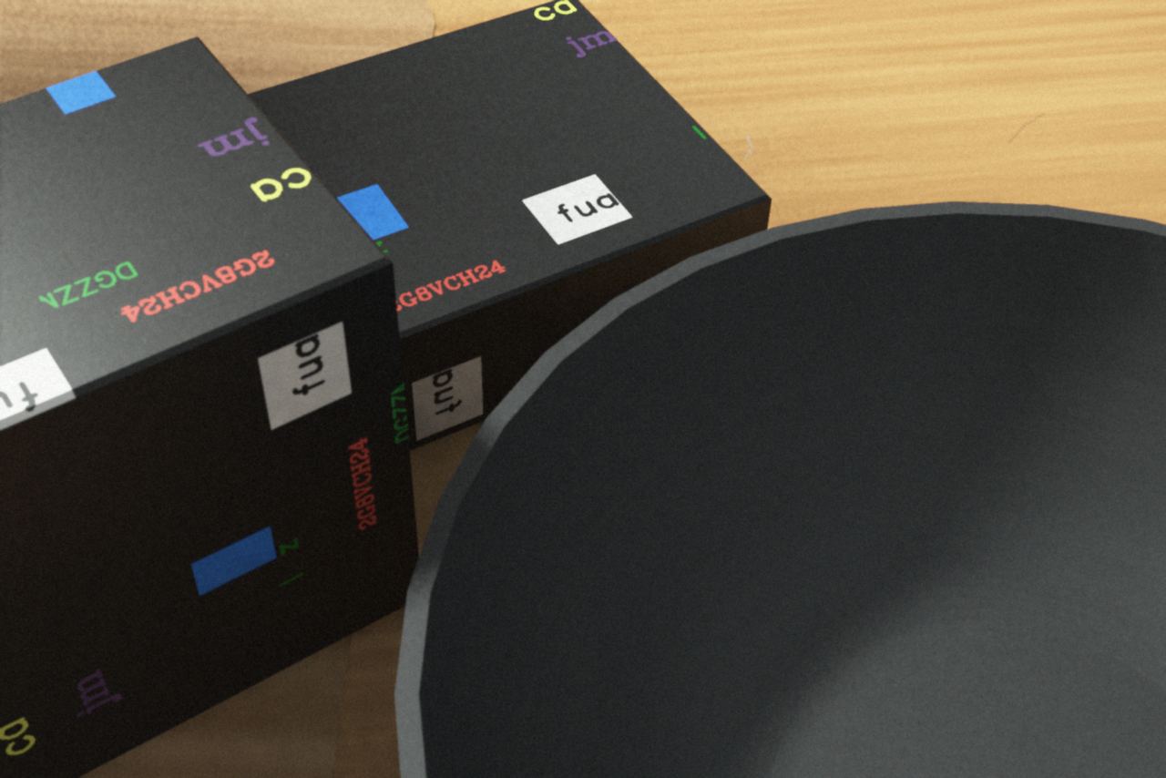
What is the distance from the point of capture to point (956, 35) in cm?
37.9

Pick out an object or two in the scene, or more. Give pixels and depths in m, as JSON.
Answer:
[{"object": "box", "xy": [511, 190], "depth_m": 0.290}]

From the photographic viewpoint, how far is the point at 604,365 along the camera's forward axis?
24.1 cm

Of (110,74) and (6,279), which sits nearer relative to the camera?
(6,279)

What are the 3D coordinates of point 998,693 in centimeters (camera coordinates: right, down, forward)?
(6.6, 4.9, 25.2)

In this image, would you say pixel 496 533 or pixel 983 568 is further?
pixel 983 568

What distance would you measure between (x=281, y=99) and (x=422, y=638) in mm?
142

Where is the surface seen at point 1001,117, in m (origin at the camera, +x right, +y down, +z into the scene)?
(0.095, -0.062, 0.359)

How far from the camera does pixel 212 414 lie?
0.21m

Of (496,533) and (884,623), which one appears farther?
(884,623)

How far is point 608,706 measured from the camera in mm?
234

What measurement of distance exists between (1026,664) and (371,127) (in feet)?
0.50

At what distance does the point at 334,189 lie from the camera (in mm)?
289

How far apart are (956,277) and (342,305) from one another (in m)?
0.11

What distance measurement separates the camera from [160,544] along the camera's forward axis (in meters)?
0.22

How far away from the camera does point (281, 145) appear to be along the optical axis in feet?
0.73

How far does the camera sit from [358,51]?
0.37 m
